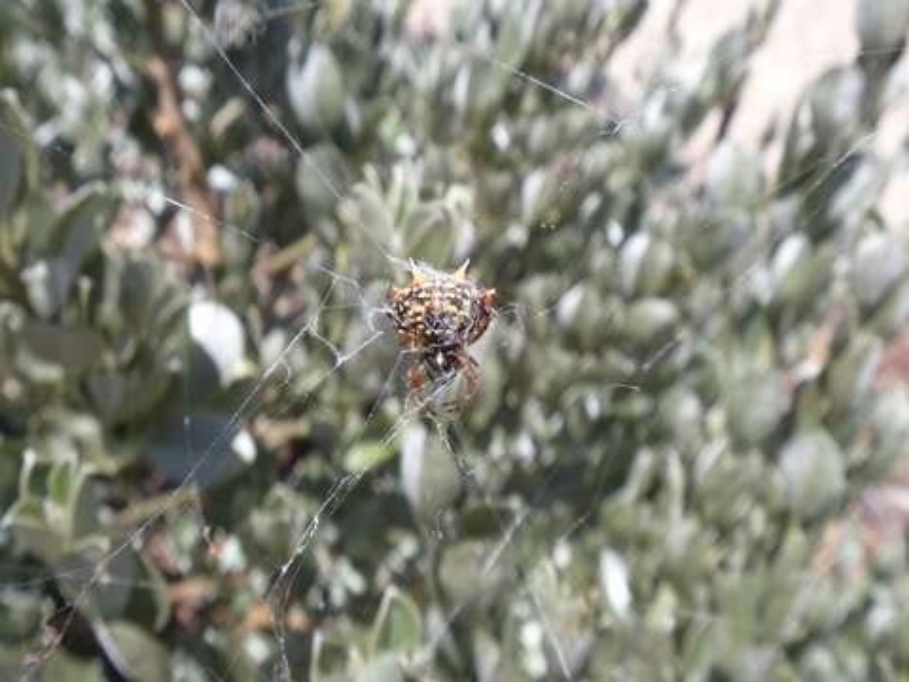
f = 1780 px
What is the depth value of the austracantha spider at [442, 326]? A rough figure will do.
14 centimeters
